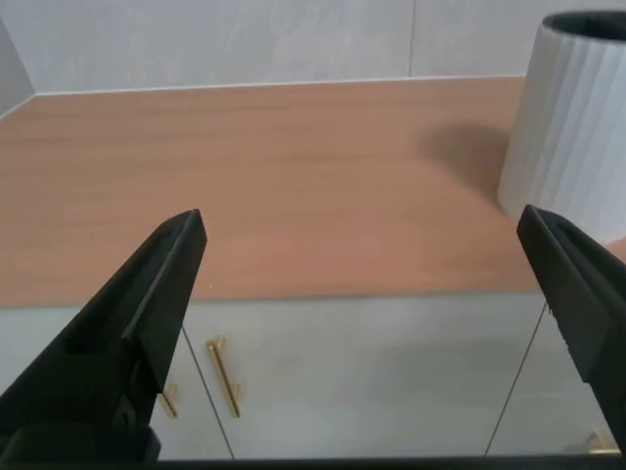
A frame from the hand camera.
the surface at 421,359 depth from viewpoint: 50 centimetres
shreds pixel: not in view
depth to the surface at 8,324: 44 centimetres
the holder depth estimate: 36 centimetres
